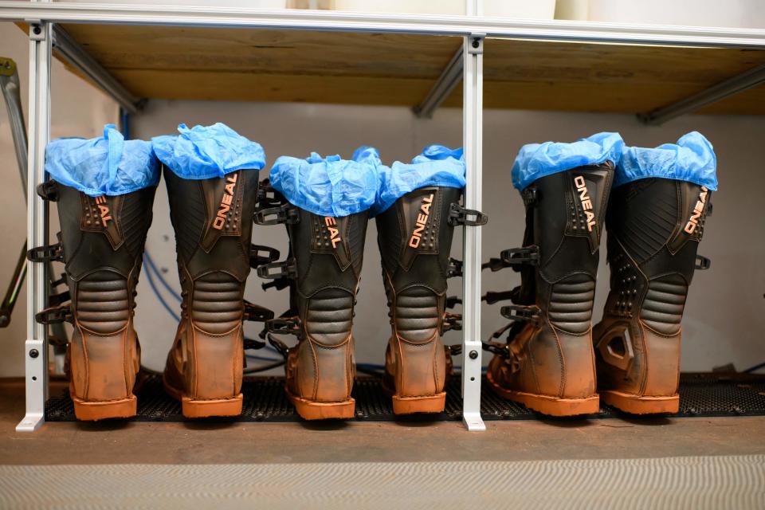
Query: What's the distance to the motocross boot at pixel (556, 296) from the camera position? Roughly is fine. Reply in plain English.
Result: Its depth is about 1075 mm.
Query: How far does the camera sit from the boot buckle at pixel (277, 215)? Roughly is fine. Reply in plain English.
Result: Close to 1036 mm.
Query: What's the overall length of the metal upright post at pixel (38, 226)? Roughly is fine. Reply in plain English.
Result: 581 mm or so.
